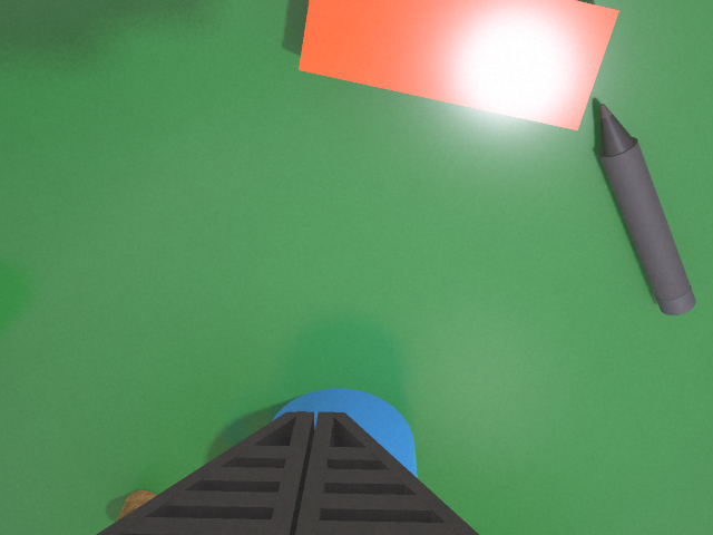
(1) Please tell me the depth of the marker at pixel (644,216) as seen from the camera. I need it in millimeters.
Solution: 301
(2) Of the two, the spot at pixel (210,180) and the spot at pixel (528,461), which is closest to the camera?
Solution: spot at pixel (210,180)
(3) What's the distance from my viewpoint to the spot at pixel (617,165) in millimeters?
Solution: 291
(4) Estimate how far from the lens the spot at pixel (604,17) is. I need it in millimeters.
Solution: 251
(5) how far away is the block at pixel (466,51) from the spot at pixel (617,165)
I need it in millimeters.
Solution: 91
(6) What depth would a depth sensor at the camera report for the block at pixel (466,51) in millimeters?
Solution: 259
